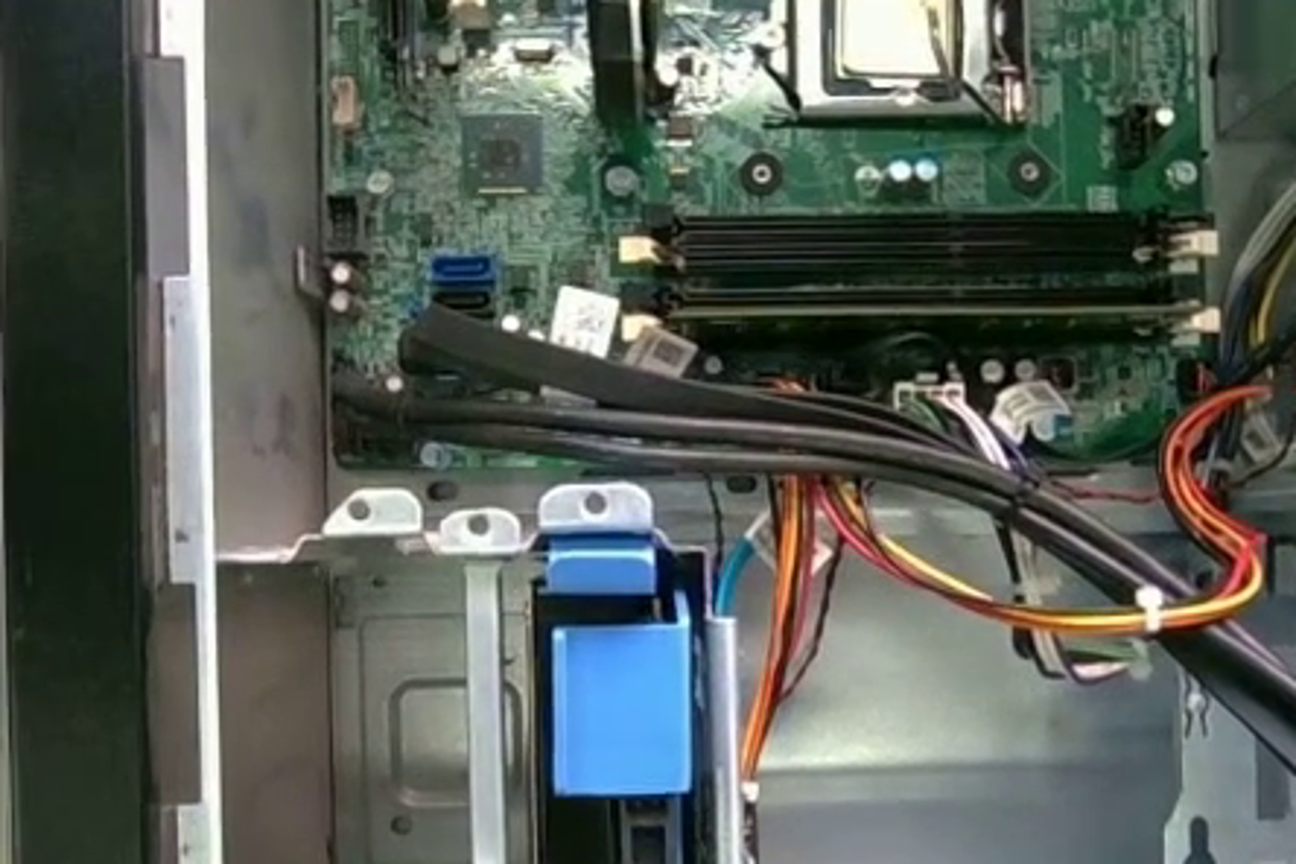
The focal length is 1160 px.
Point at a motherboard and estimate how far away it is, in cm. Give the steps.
Pixel: (728, 97)
Endpoints: (325, 137), (1201, 137)
Size in pixels = 1201 - 325 = 876 px
Real size ≈ 24.6 cm
Distance = focal length · real size / size in pixels = 1160 · 24.6 / 876 = 32.6 cm
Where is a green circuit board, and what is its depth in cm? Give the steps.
Pixel: (480, 153)
Endpoints: (325, 101), (1198, 74)
Size in pixels = √((1198 - 325)² + (101 - 74)²) = 873 px
Real size ≈ 24.5 cm
Distance = focal length · real size / size in pixels = 1160 · 24.5 / 873 = 32.6 cm
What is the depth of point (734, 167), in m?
0.32
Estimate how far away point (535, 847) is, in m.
0.18
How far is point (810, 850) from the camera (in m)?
0.34
